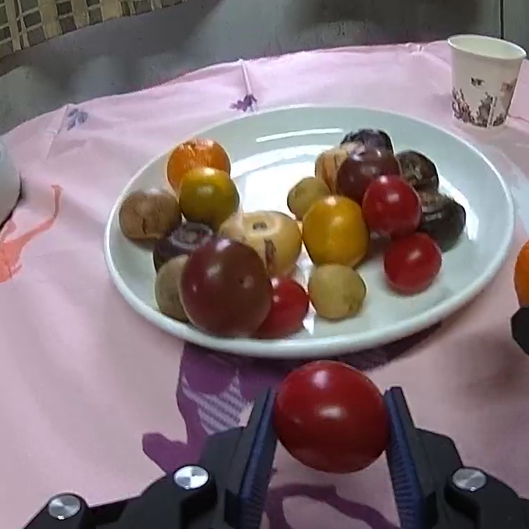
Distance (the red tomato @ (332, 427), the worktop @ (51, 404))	173mm
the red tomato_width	29mm
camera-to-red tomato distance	101mm
